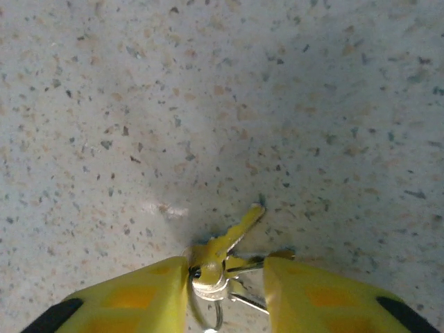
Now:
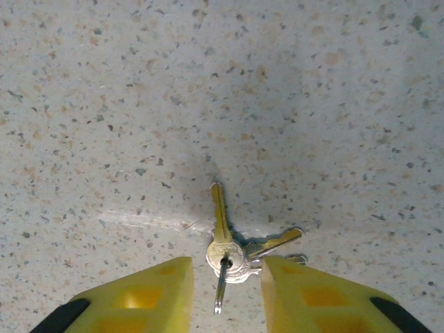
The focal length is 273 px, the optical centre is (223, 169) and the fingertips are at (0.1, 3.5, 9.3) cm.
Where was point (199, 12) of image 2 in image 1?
out of view
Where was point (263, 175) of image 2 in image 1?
[248, 141]
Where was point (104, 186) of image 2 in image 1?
[72, 164]
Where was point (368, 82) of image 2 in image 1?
out of view
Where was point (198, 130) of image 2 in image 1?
[163, 87]
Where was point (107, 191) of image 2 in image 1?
[76, 169]
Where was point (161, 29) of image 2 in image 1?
out of view
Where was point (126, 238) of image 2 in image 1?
[102, 224]
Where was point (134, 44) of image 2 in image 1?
out of view
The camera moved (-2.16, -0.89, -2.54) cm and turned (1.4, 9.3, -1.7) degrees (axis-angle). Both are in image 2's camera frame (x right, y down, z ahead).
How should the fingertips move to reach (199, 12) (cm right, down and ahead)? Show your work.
Same point in image 1: out of view, so can't triangulate
Estimated depth ≈ 9.3 cm
Right of the camera = (x − centre x) × depth / focal length = (199 − 223) × 9.3 / 273 = -0.8 cm
Down from the camera = (y − centre y) × depth / focal length = (12 − 169) × 9.3 / 273 = -5.3 cm
Offset = (right, down, depth) − fingertips = (-0.8, -5.3, 9.3) − (0.1, 3.5, 9.3) = (-0.9, -8.8, 0.0) cm
Would closing now pinch that exact spot? no
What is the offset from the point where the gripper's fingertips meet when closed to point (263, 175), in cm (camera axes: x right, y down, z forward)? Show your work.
Same point in image 1: (248, 141)
Lens distortion: small
Without the rotation = (248, 141) rotated by (-1.4, -9.3, 1.7) degrees = (204, 148)
Disparity in x = 204 − 263 = -59 px
Pixels from centre = 204 − 223 = -19 px
Depth = (focal length × move right − pixels from centre × move ahead) / disparity = (273 × (-2.16) − (-19) × (-2.54)) / (-59) = (-589.68 − 48.26) / (-59) = -637.94 / (-59) = 10.8 cm
Right of the camera = (x − centre x) × depth / focal length = (263 − 223) × 10.8 / 273 = 1.6 cm
Down from the camera = (y − centre y) × depth / focal length = (175 − 169) × 10.8 / 273 = 0.2 cm
Offset = (right, down, depth) − fingertips = (1.6, 0.2, 10.8) − (0.1, 3.5, 9.3) = (1.5, -3.3, 1.5) cm
Would closing now pinch that exact spot? no
